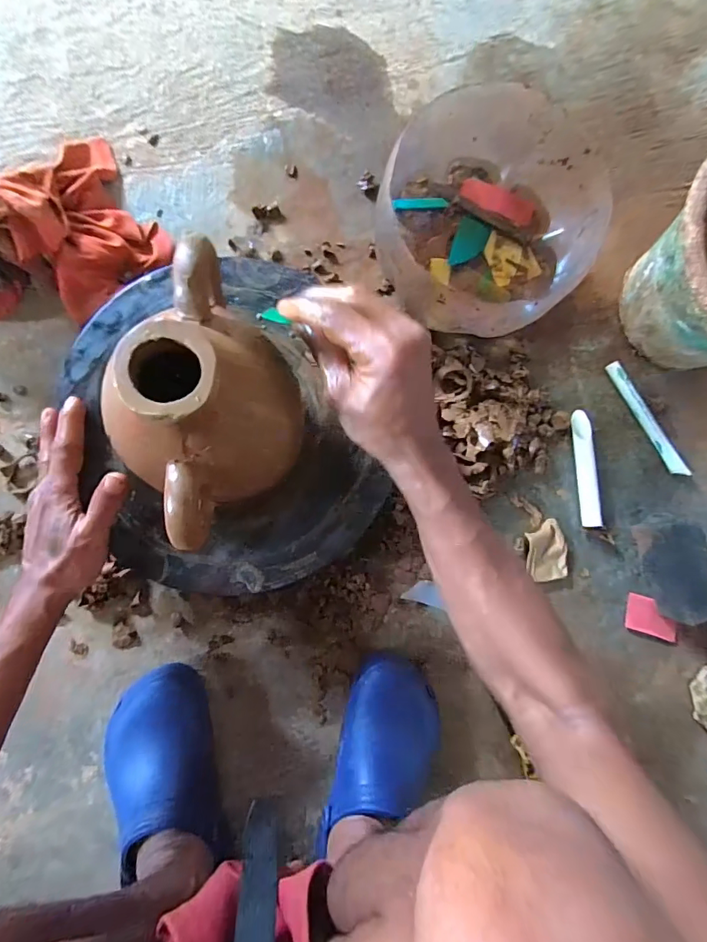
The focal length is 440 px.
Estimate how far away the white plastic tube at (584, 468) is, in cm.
56.3
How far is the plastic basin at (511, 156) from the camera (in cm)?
51.8
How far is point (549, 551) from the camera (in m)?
0.55
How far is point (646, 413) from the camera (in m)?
0.57
